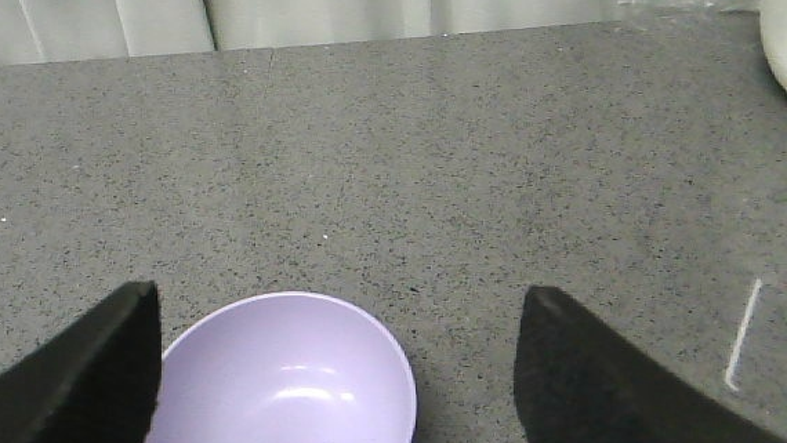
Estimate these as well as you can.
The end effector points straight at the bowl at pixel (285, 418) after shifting 2.8cm to the left and 18.5cm down.
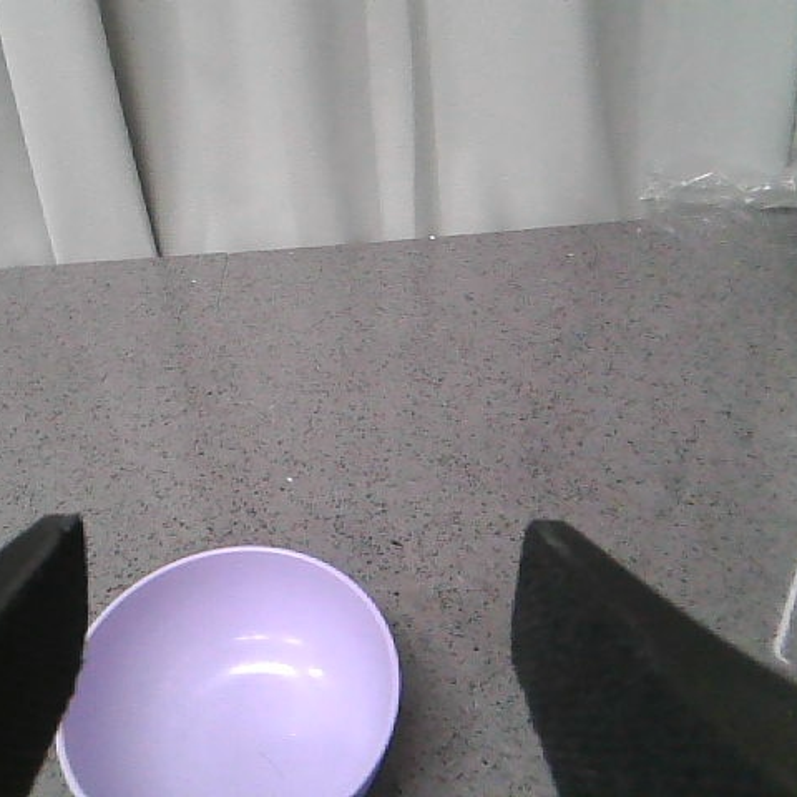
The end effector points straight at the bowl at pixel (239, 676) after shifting 2.7cm to the left and 18.6cm down.
